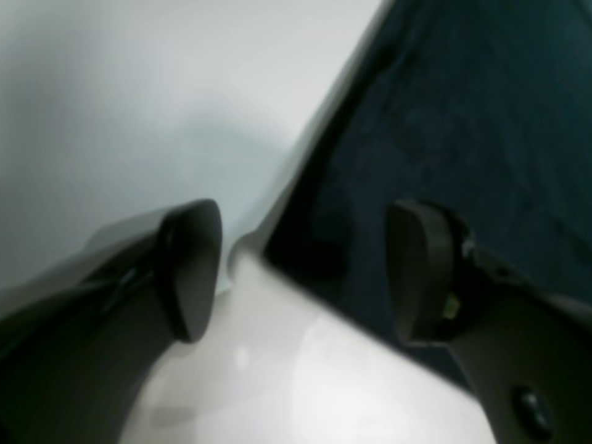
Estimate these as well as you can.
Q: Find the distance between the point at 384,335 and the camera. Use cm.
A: 14.9 centimetres, roughly.
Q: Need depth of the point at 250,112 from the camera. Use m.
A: 0.144 metres.
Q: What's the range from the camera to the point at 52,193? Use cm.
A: 11.4 centimetres or so.
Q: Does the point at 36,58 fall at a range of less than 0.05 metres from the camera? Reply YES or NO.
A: NO.
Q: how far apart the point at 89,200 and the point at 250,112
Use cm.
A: 7.0 centimetres or so.
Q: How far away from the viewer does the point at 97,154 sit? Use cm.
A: Estimated at 12.1 centimetres.
